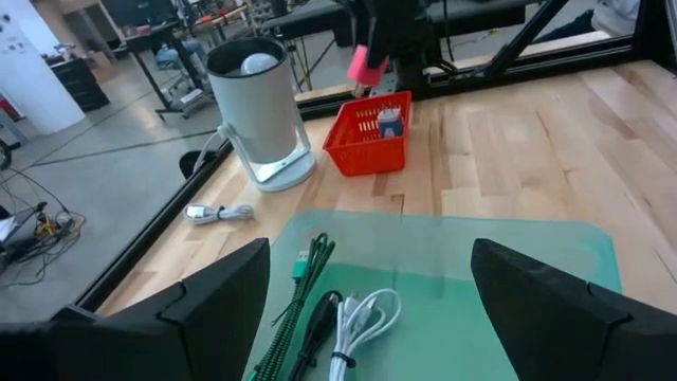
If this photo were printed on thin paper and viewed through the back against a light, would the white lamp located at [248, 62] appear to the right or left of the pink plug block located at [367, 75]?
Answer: right
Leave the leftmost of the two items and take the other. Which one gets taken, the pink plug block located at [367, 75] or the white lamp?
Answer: the pink plug block
